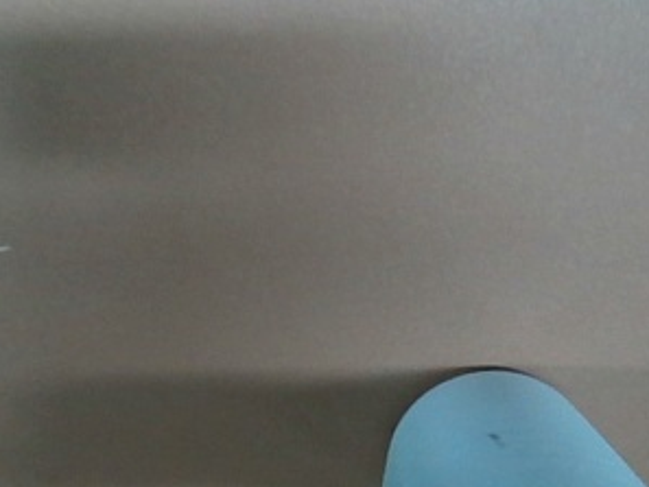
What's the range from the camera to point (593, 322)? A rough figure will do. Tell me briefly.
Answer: I'd say 22 cm.
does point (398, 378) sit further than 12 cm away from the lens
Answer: Yes.
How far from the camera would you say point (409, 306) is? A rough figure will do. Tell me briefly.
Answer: 22 cm, roughly.
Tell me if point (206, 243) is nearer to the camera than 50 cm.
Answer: Yes.
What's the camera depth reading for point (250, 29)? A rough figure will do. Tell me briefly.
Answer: Roughly 20 cm from the viewpoint.
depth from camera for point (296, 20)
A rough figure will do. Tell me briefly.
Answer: Point (296, 20) sits about 20 cm away.
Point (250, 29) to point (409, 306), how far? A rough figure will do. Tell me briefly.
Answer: About 8 cm.
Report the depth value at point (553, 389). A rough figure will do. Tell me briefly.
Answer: Estimated at 22 cm.
